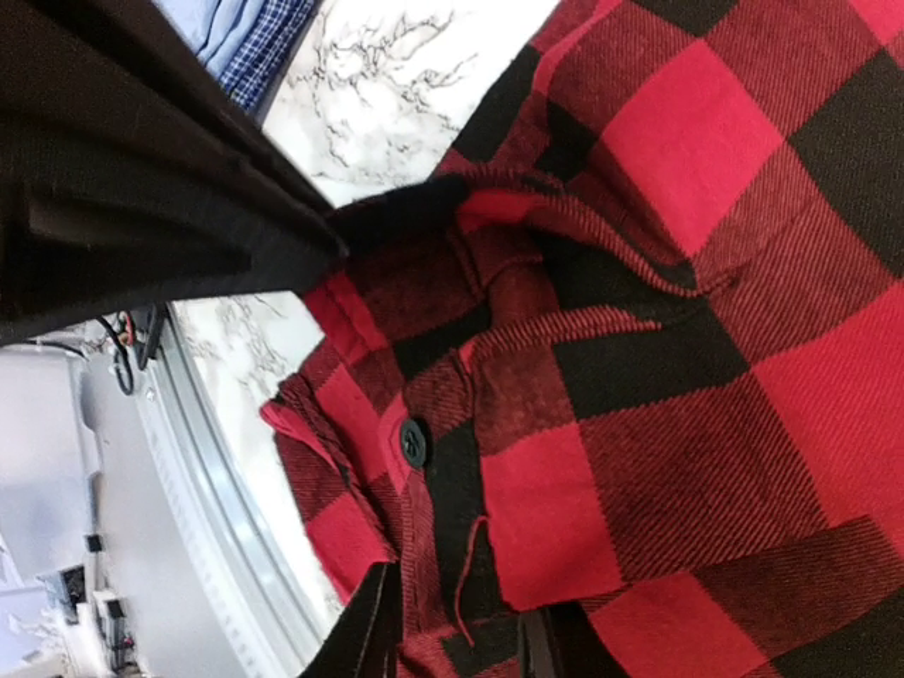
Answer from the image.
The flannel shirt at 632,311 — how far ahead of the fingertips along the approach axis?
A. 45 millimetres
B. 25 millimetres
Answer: B
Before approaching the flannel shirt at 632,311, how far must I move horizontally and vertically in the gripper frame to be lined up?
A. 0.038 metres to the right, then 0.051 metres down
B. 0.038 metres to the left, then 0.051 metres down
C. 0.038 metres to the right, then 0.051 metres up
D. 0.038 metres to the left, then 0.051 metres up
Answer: C
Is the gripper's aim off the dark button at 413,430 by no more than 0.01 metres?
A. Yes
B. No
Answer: B
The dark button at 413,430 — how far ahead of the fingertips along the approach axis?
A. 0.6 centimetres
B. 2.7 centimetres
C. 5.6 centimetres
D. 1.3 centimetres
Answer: B
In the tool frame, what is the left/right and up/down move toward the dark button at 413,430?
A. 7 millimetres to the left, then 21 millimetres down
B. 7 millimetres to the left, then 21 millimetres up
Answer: B
